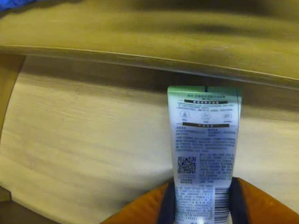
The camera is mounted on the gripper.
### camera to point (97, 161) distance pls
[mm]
I'd estimate 239 millimeters.

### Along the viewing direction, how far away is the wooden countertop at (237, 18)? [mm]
114 millimeters.

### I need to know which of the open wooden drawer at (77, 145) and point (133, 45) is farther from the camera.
I think the open wooden drawer at (77, 145).

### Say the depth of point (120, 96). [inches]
That's 9.8 inches.

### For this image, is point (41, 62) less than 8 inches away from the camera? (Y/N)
N.

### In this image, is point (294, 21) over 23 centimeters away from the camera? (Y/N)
N.

